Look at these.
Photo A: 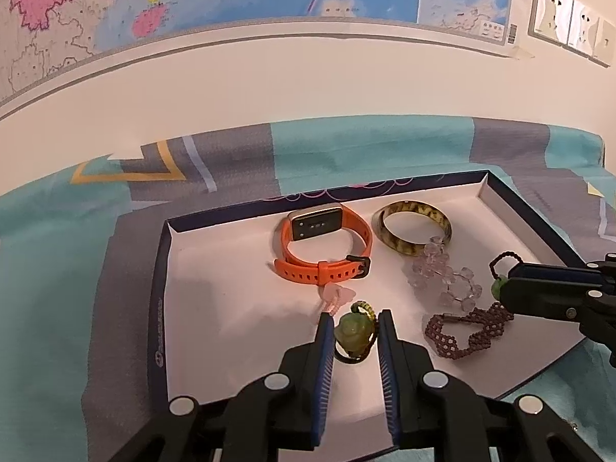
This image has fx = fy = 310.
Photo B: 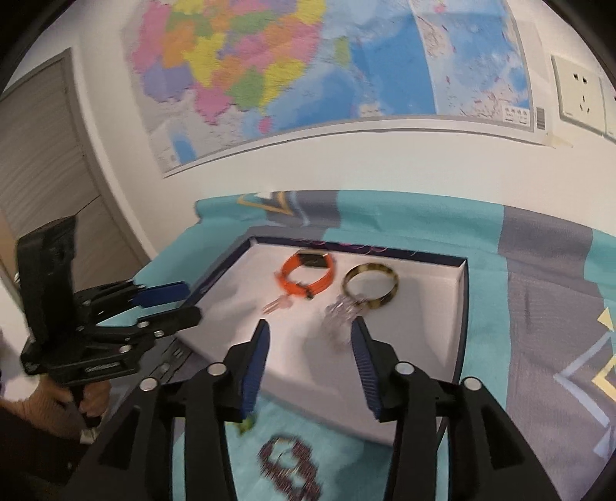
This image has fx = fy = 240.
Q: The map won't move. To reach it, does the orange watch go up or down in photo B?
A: up
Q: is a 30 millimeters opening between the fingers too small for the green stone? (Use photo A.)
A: no
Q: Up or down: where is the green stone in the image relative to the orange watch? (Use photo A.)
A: down
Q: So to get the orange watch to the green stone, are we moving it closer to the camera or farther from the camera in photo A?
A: closer
